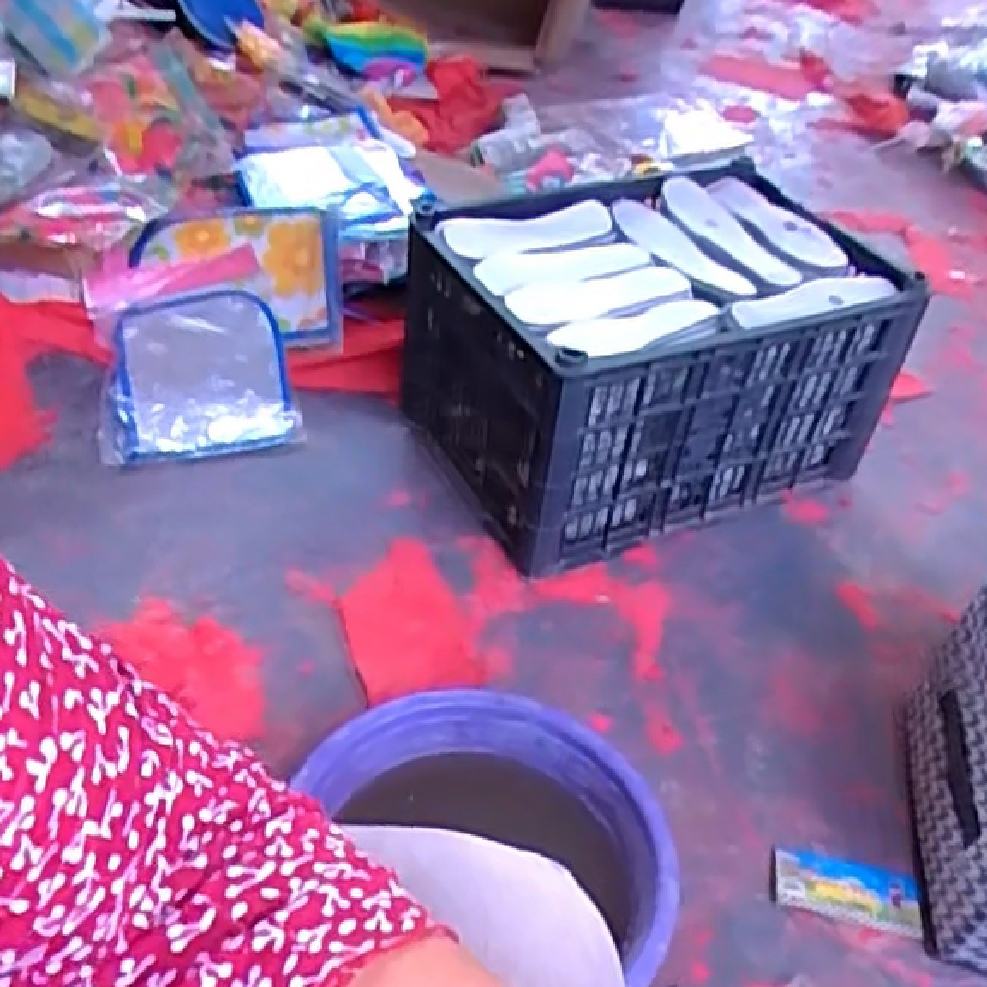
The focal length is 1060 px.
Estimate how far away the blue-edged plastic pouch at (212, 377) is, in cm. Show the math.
Edge pixels: (100, 418), (302, 418)
Actual size ~ 26.4 cm
Size in pixels = 302 - 100 = 202 px
Depth = focal length * actual size / size in pixels = 1060 * 26.4 / 202 = 138.5 cm
